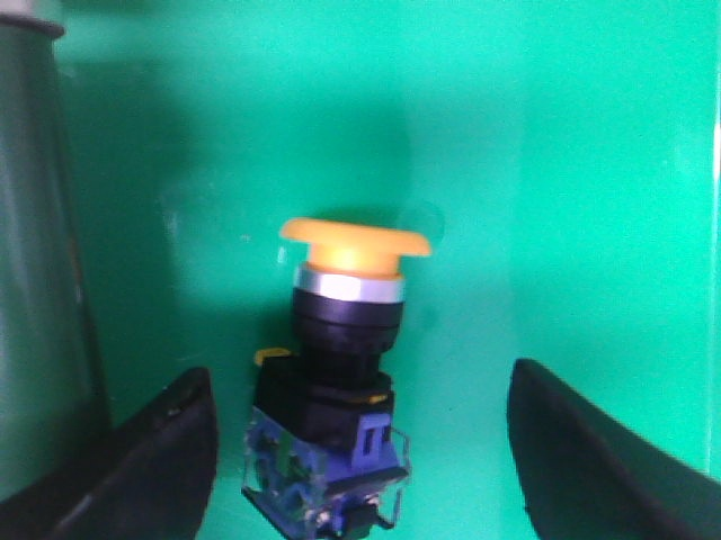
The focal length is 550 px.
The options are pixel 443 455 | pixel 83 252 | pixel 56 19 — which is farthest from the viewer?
pixel 443 455

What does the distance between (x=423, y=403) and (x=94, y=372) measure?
10.3cm

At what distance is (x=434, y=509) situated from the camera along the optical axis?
17.8 centimetres

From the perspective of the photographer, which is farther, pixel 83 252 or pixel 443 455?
pixel 443 455

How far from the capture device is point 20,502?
0.227ft

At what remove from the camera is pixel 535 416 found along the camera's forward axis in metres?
0.100

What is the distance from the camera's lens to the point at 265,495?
0.437 ft

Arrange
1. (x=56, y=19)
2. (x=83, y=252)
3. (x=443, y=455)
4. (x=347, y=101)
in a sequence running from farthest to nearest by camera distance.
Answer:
(x=443, y=455), (x=347, y=101), (x=83, y=252), (x=56, y=19)

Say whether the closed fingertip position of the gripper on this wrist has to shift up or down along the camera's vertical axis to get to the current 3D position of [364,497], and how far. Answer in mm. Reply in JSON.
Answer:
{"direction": "down", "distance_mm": 25}

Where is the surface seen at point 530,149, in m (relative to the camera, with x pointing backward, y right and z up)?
(-0.175, 0.054, 0.034)

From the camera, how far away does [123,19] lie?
0.420ft

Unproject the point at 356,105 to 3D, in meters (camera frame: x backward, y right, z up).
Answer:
(-0.153, 0.000, 0.042)

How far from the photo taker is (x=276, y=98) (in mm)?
144

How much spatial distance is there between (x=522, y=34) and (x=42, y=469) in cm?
16.4

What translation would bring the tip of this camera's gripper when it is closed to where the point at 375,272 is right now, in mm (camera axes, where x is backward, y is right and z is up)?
(-11, 1, 28)

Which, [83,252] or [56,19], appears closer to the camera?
[56,19]

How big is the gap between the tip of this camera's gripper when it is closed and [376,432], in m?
0.017

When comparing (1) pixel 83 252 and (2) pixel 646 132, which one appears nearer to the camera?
(1) pixel 83 252

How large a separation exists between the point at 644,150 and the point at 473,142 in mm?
65

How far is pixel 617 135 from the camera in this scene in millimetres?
185

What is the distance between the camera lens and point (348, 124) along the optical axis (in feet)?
0.500

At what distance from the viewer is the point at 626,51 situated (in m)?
0.182

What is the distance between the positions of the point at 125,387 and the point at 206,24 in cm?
9.1

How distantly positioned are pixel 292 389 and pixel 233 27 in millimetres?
89

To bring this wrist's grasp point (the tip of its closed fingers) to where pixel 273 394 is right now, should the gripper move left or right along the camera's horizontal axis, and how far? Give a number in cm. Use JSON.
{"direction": "left", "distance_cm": 2.3}

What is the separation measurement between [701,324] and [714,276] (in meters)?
0.018

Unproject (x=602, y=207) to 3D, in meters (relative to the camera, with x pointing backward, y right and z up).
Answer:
(-0.186, 0.082, 0.016)
